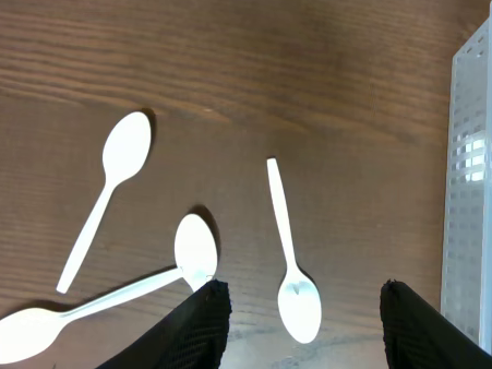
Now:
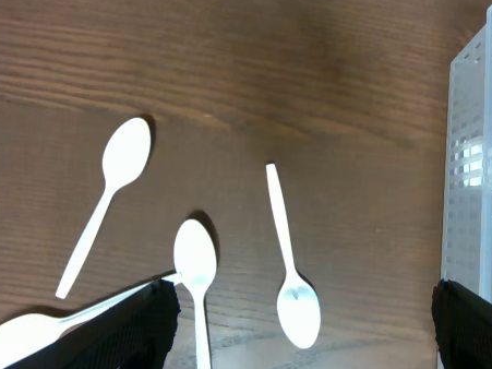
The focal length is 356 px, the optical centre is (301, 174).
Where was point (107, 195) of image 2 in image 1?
[107, 190]
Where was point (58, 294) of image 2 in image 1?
[59, 288]
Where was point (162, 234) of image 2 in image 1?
[162, 228]
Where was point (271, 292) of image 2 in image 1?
[272, 287]
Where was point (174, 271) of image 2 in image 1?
[174, 266]
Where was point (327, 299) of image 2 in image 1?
[329, 294]
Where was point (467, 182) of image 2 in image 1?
[469, 177]
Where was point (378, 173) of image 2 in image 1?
[379, 167]
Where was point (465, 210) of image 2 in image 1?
[467, 205]
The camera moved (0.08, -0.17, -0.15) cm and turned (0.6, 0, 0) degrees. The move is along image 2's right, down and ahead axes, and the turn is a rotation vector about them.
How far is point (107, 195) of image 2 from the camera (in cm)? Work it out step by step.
Same point in image 1: (107, 190)
Lens distortion: small
With the camera's turn undone = (107, 190) rotated by (-0.6, 0, 0) degrees = (107, 194)
Disparity in y = 194 - 195 = -1 px, too small to triangulate
Estimated depth ~ 31.7 cm
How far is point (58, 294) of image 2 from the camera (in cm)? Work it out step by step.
Same point in image 1: (59, 288)
Lens distortion: small
With the camera's turn undone = (59, 288) rotated by (-0.6, 0, 0) degrees = (58, 292)
Disparity in y = 292 - 294 = -2 px, too small to triangulate
Estimated depth ~ 30.4 cm
